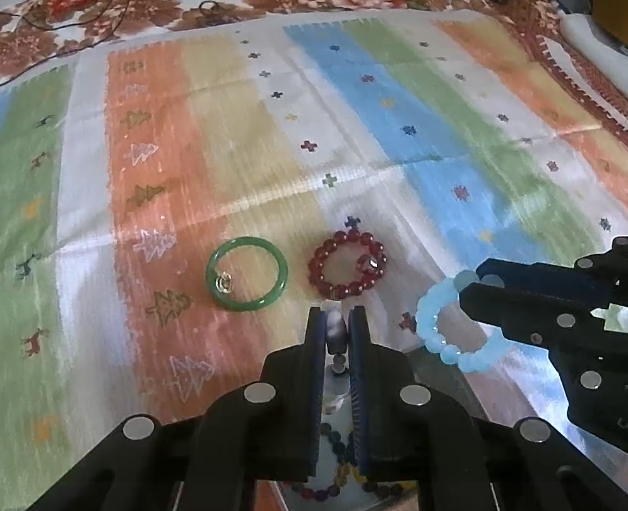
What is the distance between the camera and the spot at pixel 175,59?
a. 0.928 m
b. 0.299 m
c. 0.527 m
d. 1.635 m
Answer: c
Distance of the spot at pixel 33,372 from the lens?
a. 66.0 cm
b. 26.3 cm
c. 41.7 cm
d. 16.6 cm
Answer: b
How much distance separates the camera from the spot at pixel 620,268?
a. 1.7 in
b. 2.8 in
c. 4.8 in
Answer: c
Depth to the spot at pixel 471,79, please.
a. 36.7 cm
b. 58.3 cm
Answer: b
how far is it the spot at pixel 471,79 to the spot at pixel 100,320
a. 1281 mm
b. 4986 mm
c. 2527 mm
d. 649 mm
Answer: d
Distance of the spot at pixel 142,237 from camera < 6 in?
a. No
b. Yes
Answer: a
